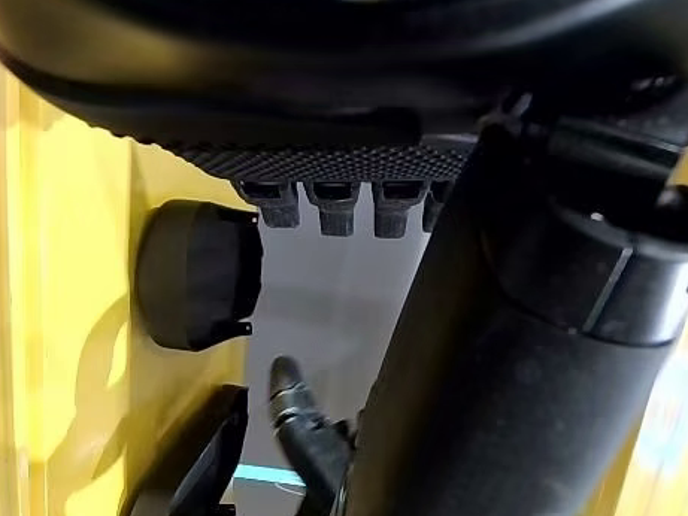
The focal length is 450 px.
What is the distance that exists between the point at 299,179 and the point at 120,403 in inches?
13.60

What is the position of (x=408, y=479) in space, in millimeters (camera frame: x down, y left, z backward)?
(37, -11, -73)

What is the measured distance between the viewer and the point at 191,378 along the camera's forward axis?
488 millimetres

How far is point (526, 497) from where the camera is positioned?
67 millimetres

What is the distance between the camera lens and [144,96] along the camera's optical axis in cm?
6.0

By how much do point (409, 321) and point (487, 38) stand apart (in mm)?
41

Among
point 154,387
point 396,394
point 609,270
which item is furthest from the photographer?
point 154,387

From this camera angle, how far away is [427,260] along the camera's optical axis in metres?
0.069

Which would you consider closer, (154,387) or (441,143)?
(441,143)

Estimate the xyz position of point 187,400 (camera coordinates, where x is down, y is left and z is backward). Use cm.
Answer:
(15.0, 16.4, -48.4)

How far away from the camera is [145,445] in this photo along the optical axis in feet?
1.349

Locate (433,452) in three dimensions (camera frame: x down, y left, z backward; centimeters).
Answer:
(3.0, -1.4, -6.9)

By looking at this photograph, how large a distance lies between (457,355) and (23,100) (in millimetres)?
277

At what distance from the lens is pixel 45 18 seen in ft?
0.171

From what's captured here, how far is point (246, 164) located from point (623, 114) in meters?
0.060

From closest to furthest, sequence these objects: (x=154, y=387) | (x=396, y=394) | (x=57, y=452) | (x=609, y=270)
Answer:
1. (x=609, y=270)
2. (x=396, y=394)
3. (x=57, y=452)
4. (x=154, y=387)

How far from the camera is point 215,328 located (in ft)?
1.325

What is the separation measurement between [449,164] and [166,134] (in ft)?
0.146

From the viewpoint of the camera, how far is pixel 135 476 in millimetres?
398

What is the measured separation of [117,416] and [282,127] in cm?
37.0

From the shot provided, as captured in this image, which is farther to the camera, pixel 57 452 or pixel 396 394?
pixel 57 452

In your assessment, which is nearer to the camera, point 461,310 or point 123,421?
point 461,310

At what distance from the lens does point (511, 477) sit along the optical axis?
66 mm
